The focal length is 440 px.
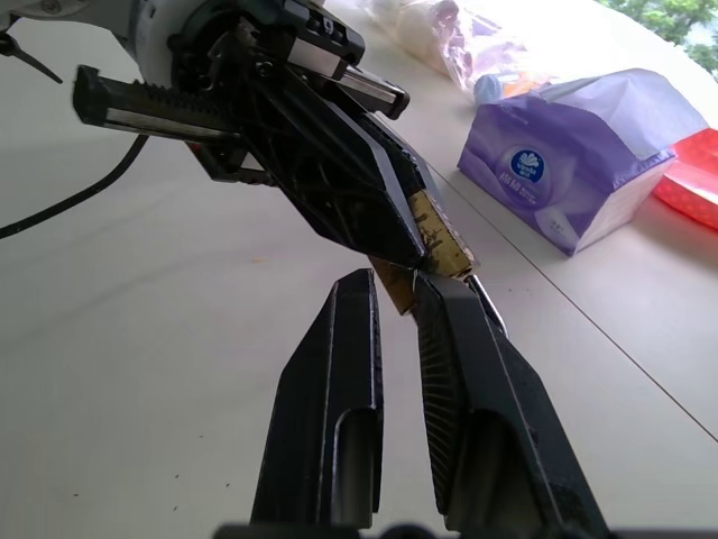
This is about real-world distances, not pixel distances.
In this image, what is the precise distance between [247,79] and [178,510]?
159 millimetres

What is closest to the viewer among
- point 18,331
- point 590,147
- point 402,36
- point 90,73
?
point 90,73

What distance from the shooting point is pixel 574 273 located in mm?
301

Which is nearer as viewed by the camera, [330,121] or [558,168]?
[330,121]

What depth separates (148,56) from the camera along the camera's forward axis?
13.2cm

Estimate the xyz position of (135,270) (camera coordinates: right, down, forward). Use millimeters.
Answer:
(-124, 2, 250)

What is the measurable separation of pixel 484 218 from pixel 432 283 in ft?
0.86

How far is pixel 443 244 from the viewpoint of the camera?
105 millimetres

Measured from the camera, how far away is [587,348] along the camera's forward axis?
25.9cm

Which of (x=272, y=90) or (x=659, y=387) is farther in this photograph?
(x=659, y=387)

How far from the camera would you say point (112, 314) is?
23.0 centimetres

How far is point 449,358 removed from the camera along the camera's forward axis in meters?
0.07

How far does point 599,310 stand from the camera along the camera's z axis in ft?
0.92

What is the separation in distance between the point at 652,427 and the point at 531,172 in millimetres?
173

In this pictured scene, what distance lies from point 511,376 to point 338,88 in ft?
0.37

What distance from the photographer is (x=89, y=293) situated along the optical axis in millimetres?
237

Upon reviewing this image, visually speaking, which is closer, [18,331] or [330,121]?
[330,121]

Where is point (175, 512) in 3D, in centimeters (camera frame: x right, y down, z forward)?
(-6.9, 9.5, 16.9)

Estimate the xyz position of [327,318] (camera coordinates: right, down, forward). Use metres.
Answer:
(-0.005, 0.009, 0.076)

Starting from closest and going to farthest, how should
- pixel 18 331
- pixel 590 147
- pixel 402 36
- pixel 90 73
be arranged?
pixel 90 73 < pixel 18 331 < pixel 590 147 < pixel 402 36

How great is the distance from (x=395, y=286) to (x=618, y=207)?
259mm

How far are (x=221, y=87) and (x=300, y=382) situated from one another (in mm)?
98

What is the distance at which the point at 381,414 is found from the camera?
0.06 m
